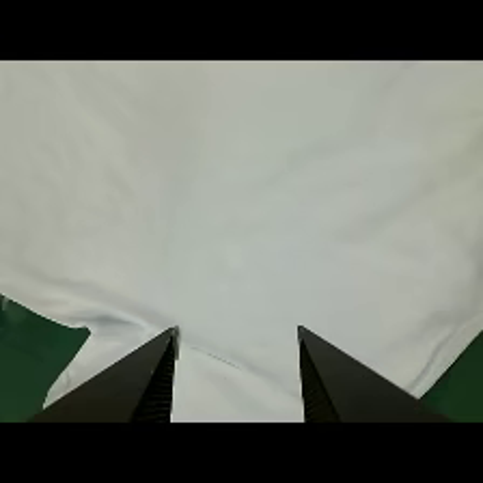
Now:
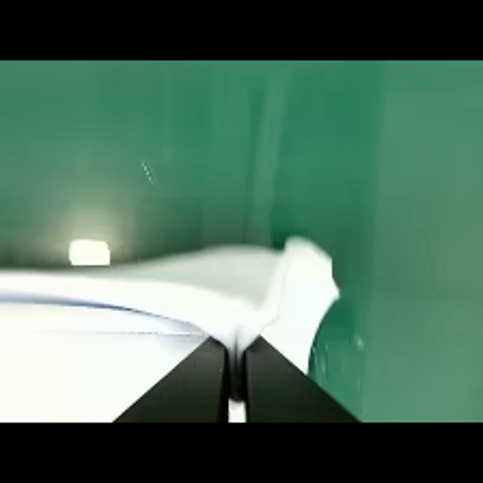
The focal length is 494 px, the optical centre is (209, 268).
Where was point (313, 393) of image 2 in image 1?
on the gripper
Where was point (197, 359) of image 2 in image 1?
on the gripper
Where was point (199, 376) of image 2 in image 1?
on the gripper
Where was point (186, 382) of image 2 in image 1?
on the gripper
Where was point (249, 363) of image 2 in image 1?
on the gripper
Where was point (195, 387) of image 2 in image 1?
on the gripper
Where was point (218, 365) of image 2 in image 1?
on the gripper
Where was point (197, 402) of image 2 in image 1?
on the gripper
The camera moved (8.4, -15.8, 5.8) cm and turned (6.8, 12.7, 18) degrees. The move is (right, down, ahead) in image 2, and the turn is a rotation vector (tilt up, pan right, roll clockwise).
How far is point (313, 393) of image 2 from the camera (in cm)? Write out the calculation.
In image 1: it moves with the camera, so can't triangulate
Depth ≈ 11.7 cm
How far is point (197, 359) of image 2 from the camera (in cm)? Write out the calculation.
In image 1: it moves with the camera, so can't triangulate
Depth ≈ 13.9 cm
